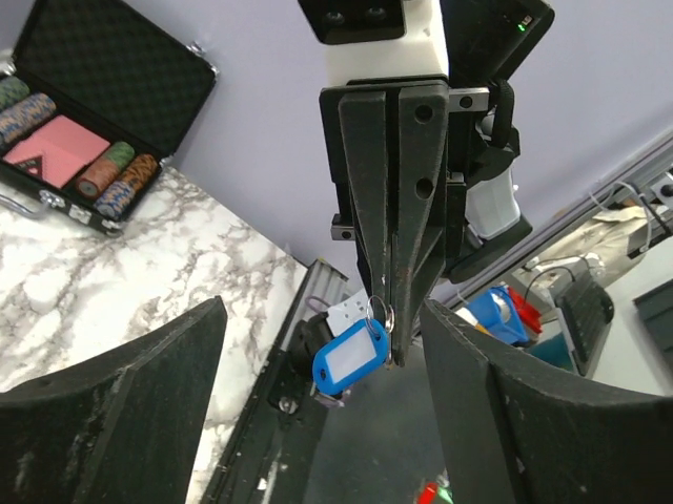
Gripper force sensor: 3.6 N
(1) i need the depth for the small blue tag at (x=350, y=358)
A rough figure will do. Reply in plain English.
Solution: The small blue tag at (x=350, y=358) is at a depth of 0.18 m.
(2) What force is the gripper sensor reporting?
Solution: 3.6 N
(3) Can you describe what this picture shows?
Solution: A robot gripper holds a key tag by its ring beside a marble-patterned surface, with an open case of poker chips on it and a cluttered room behind.
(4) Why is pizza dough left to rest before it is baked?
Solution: Resting lets the yeast make gas so the dough rises and becomes easier to stretch.
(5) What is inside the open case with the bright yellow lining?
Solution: The lining is black; it holds poker chips.
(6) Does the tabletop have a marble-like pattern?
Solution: Yes, the tabletop has a white and grey marble-like pattern.
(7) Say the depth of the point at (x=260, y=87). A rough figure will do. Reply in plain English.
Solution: The distance between the lens and the point at (x=260, y=87) is 0.80 m.
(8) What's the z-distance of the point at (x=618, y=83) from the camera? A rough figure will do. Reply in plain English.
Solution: As far as I can tell, the point at (x=618, y=83) is 0.67 m from the camera.
